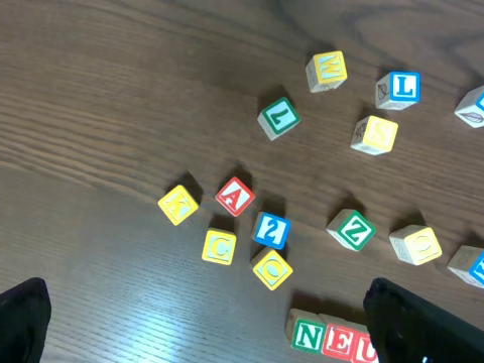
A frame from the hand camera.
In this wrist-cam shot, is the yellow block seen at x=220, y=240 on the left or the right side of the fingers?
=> right
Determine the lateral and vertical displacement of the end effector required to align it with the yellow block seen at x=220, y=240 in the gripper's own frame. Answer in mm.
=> right by 16 millimetres and down by 123 millimetres
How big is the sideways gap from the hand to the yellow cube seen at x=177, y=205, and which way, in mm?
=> left by 26 millimetres
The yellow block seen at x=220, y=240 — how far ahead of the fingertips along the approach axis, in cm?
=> 20 centimetres
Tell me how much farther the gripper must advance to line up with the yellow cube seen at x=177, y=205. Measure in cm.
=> 21 centimetres
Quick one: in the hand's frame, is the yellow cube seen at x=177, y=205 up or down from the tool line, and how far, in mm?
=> down by 93 millimetres
